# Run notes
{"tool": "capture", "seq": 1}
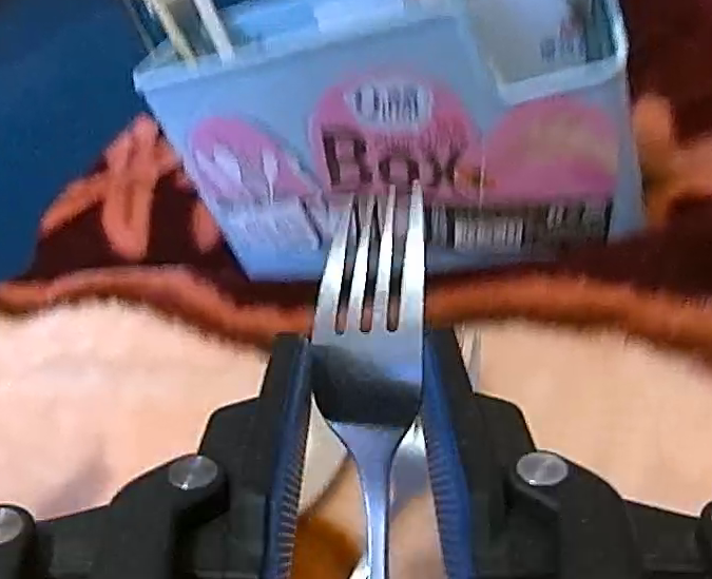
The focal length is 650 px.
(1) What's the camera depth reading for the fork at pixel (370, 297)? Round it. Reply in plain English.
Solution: Roughly 13 centimetres.
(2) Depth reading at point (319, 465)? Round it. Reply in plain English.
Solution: Close to 21 centimetres.
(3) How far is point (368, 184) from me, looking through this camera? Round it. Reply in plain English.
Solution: Depth: 24 centimetres.
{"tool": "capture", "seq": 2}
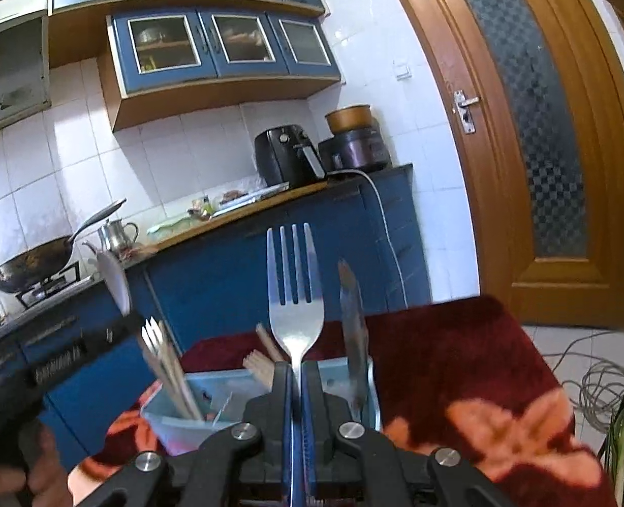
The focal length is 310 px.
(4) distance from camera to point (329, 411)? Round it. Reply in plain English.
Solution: About 9 centimetres from the camera.
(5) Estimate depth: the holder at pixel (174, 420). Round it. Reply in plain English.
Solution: I'd estimate 19 centimetres.
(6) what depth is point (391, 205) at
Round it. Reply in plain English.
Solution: Estimated at 135 centimetres.
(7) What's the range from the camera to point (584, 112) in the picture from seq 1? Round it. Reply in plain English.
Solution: Somewhere near 20 centimetres.
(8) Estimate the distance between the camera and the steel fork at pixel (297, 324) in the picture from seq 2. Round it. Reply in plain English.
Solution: Around 13 centimetres.
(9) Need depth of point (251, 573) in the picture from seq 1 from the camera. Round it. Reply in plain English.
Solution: That's 7 centimetres.
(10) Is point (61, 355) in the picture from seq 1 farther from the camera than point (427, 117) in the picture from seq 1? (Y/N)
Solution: Y
